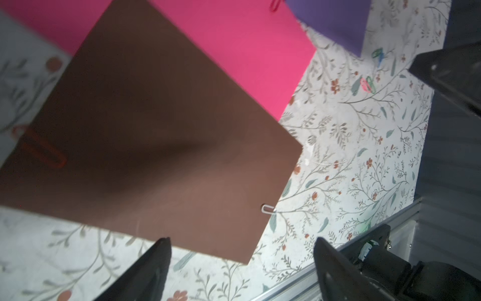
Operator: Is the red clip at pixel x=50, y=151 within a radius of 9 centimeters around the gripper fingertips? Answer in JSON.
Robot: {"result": false}
